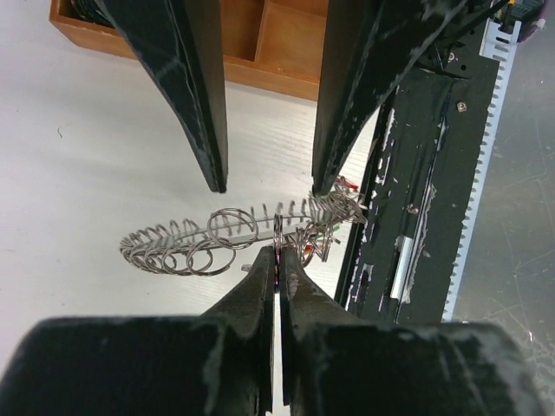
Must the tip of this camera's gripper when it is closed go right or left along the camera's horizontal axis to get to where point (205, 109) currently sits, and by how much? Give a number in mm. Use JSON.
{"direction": "left", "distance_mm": 17}

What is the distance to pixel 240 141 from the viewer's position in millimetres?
346

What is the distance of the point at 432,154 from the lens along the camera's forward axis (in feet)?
1.22

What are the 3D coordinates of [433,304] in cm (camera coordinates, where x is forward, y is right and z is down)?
(37.8, 16.9, 11.0)

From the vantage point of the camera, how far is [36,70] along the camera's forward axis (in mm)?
318

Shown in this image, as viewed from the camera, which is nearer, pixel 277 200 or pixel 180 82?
pixel 180 82

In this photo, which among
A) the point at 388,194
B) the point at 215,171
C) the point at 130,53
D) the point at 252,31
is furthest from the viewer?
the point at 388,194

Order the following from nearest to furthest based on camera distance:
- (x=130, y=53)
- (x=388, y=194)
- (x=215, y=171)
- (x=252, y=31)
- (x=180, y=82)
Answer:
(x=180, y=82) < (x=215, y=171) < (x=130, y=53) < (x=252, y=31) < (x=388, y=194)

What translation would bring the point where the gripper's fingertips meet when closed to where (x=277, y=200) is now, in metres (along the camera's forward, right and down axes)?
(0.204, -0.004, -0.026)

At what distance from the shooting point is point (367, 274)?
0.37 m

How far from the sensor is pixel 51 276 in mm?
327

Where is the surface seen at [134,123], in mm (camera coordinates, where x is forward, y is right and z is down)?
(332, -146, -83)

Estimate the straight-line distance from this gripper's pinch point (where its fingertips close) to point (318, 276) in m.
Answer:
0.23

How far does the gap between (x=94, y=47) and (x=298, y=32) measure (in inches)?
7.80

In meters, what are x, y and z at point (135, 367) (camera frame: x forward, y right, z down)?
(0.031, -0.014, 0.015)

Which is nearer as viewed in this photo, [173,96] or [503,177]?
[173,96]

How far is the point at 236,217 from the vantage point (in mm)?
347

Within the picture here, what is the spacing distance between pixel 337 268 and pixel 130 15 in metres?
0.33

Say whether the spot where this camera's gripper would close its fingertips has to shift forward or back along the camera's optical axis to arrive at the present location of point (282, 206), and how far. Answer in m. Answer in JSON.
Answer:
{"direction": "forward", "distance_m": 0.202}

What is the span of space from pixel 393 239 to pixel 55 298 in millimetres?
351

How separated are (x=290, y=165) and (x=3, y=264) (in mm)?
295

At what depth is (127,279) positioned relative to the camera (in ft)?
1.11

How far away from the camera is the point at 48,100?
320mm

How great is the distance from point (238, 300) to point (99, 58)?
336 millimetres

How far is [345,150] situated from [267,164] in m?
0.26

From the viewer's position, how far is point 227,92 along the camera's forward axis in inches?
13.47
